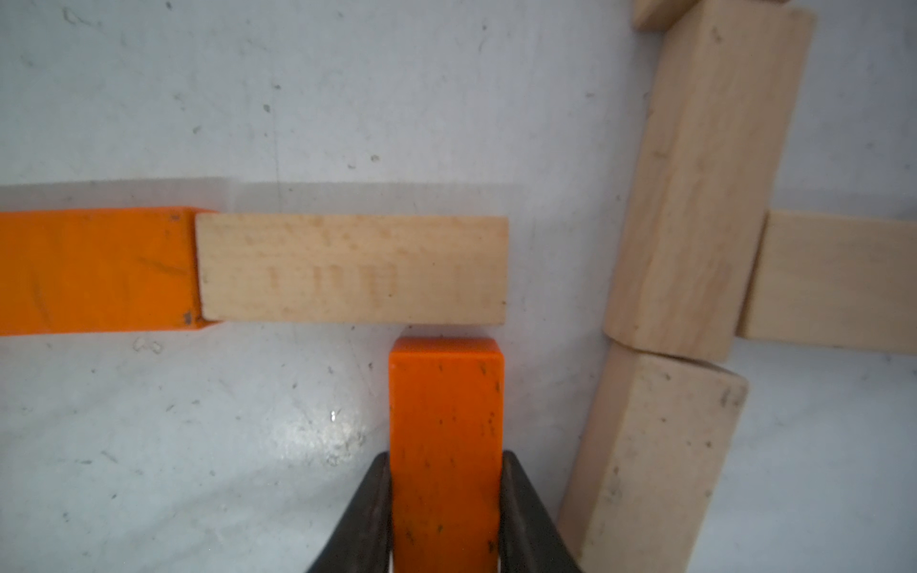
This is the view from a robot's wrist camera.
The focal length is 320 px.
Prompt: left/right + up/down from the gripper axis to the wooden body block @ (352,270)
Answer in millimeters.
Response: left 24 mm; up 56 mm

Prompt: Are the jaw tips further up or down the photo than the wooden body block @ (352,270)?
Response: down

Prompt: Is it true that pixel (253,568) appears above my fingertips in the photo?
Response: no

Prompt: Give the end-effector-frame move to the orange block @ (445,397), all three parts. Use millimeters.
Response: left 1 mm; up 29 mm; back 2 mm

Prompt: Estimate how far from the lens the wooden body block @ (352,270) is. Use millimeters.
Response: 79 mm

